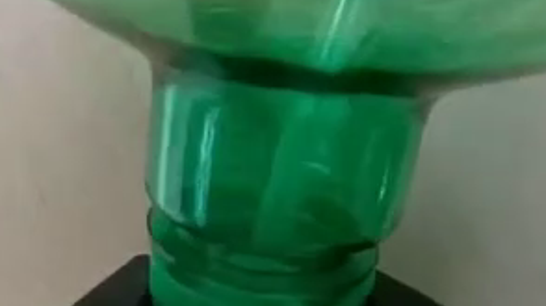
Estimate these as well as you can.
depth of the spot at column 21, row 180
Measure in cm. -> About 10.2 centimetres
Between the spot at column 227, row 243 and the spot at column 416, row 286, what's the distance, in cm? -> About 5.7 centimetres
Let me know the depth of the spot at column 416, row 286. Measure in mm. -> About 119 millimetres
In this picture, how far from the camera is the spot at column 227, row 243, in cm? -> About 7.5 centimetres
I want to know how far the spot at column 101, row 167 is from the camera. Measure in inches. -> About 4.1 inches
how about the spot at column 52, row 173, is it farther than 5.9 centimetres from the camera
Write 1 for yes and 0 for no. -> 1
